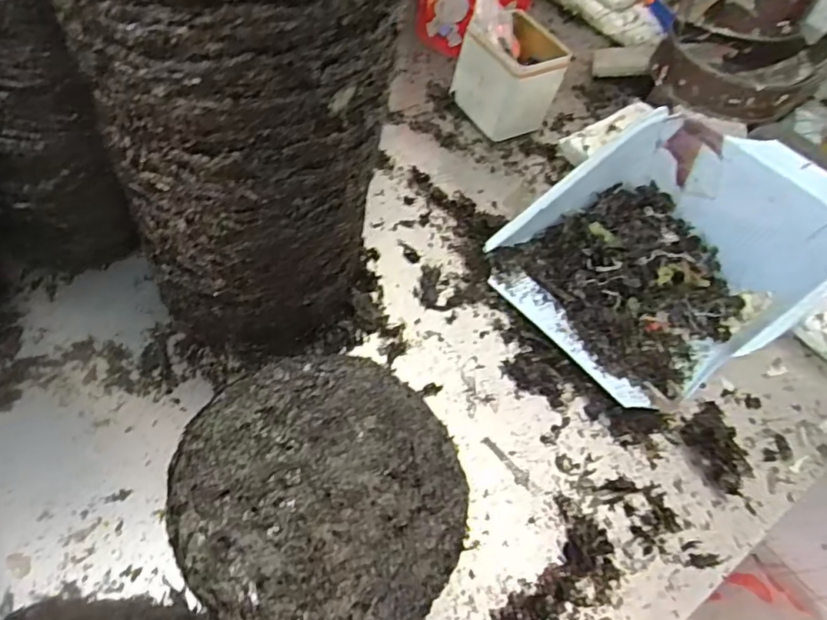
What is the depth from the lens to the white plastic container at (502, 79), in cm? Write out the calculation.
Edges: (533, 18), (479, 130)
True span across the view ~ 16.3 cm
Span in pixels = sqrt((533 - 479)**2 + (130 - 18)**2) = 124 px
Focal length ~ 560 px
Depth = focal length * true span / span in pixels = 560 * 16.3 / 124 = 73.6 cm
